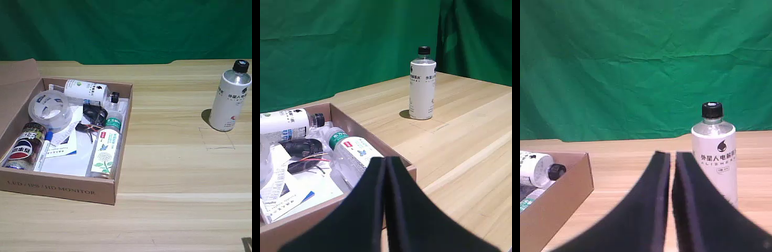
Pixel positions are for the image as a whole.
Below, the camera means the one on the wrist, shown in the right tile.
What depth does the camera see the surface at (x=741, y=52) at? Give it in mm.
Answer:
937
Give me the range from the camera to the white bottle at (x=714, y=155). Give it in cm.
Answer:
43.1
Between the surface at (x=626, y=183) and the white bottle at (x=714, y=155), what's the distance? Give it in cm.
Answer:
25.4
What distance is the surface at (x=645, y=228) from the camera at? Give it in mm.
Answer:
70
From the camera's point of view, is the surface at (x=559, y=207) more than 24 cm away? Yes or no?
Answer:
yes
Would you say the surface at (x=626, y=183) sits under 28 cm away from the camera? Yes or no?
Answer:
no
